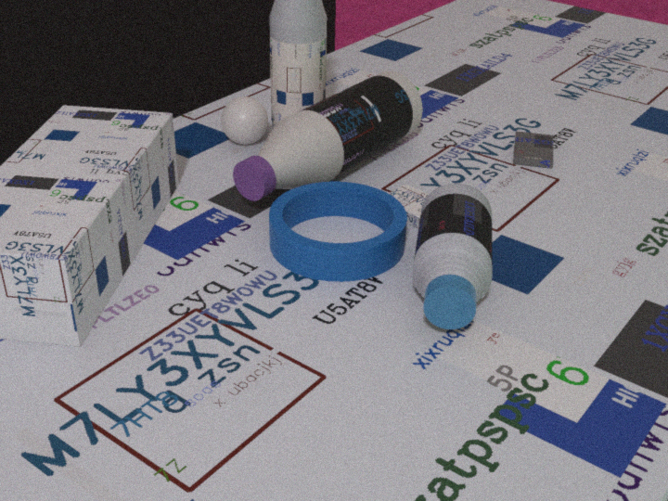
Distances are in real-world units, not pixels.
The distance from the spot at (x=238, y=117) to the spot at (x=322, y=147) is 10.8 cm.
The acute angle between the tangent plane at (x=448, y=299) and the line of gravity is 0 deg.
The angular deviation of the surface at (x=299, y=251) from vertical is 0 deg.
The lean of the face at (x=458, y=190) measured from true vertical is 89 deg.
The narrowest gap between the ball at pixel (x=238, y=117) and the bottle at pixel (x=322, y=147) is 4.0 cm.
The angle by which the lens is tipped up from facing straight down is 58 deg.
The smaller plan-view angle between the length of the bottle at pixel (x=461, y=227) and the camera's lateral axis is 81 deg.
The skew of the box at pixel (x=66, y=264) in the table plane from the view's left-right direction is 83 deg.
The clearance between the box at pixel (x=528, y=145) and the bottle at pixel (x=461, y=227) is 13.7 cm.
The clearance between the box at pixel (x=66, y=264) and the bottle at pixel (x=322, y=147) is 5.1 cm.
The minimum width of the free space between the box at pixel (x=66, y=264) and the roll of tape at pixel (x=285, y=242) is 8.5 cm.
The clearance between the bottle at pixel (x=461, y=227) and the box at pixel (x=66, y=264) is 18.6 cm.
